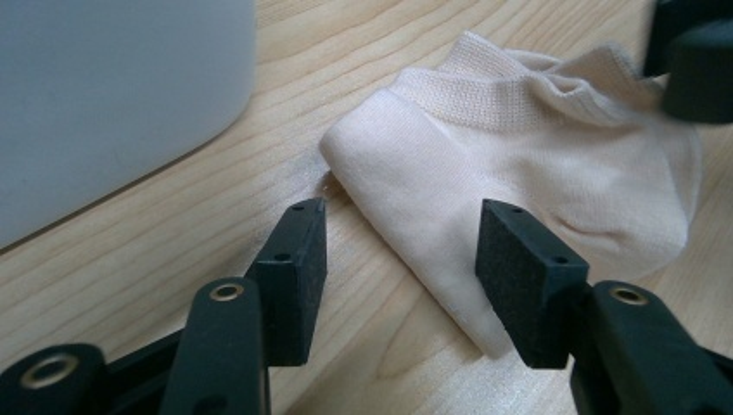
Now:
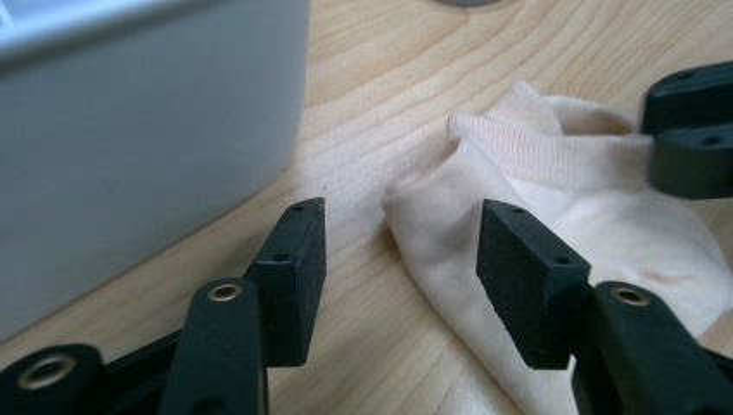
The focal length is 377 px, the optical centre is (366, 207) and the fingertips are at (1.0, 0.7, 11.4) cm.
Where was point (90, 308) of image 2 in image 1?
[42, 248]
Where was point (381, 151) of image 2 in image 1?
[336, 102]
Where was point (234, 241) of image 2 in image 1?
[192, 184]
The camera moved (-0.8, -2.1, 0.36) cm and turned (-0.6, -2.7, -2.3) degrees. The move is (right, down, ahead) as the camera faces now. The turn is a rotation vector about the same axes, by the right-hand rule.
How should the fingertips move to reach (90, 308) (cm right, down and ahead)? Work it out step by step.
In image 1: (42, 248)
Lens distortion: small
With the camera's turn undone = (42, 248) rotated by (0.6, 2.7, 2.3) degrees = (71, 230)
Disparity in y = 230 - 308 = -78 px
Pixels from centre = 230 - 207 = 23 px
Depth = (focal length * move down - pixels from centre * move ahead) / disparity = (377 * (-2.1) - 23 * 0.36) / (-78) = (-791.7 - 8.28) / (-78) = -799.98 / (-78) = 10.3 cm
Right of the camera = (x - centre x) * depth / focal length = (90 - 366) * 10.3 / 377 = -7.5 cm
Down from the camera = (y - centre y) * depth / focal length = (308 - 207) * 10.3 / 377 = 2.8 cm
From the fingertips = (right, down, depth) - fingertips = (-7.5, 2.8, 10.3) - (1.0, 0.7, 11.4) = (-8.5, 2.1, -1.1) cm
If I closed now, would that point be between the fingertips? no
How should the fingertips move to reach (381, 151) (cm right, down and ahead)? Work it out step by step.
In image 1: (336, 102)
Lens distortion: small
With the camera's turn undone = (336, 102) rotated by (0.6, 2.7, 2.3) degrees = (358, 97)
Disparity in y = 97 - 151 = -54 px
Pixels from centre = 97 - 207 = -110 px
Depth = (focal length * move down - pixels from centre * move ahead) / disparity = (377 * (-2.1) - (-110) * 0.36) / (-54) = (-791.7 - (-39.6)) / (-54) = -752.1 / (-54) = 13.9 cm
Right of the camera = (x - centre x) * depth / focal length = (381 - 366) * 13.9 / 377 = 0.6 cm
Down from the camera = (y - centre y) * depth / focal length = (151 - 207) * 13.9 / 377 = -2.1 cm
From the fingertips = (right, down, depth) - fingertips = (0.6, -2.1, 13.9) - (1.0, 0.7, 11.4) = (-0.4, -2.8, 2.5) cm
If I closed now, would that point be between the fingertips? no
